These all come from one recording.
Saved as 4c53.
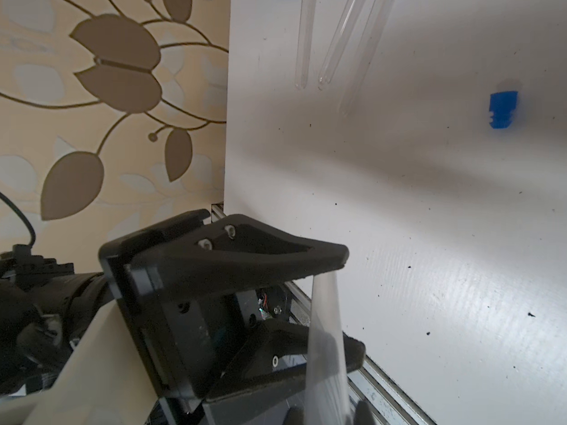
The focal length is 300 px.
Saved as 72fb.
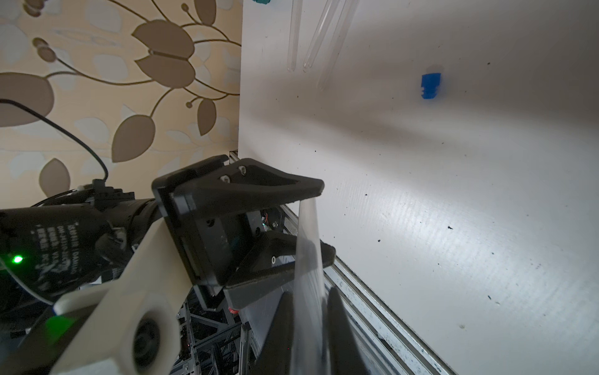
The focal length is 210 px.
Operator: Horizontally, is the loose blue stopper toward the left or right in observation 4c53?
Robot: right
